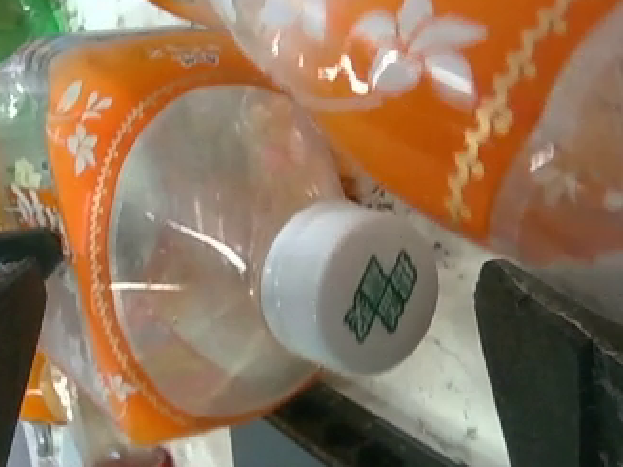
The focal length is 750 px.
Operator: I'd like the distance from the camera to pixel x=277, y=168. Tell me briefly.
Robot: 15.8 cm, roughly.
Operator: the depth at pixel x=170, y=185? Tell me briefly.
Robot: 15.2 cm, roughly.
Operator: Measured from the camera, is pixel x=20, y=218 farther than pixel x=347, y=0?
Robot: Yes
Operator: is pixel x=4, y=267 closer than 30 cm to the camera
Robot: Yes
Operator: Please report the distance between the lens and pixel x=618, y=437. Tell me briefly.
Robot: It's about 8.9 cm away.
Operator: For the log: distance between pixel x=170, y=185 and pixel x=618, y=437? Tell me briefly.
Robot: About 9.6 cm.
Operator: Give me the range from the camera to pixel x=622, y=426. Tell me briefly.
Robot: The camera is 8.8 cm from pixel x=622, y=426.
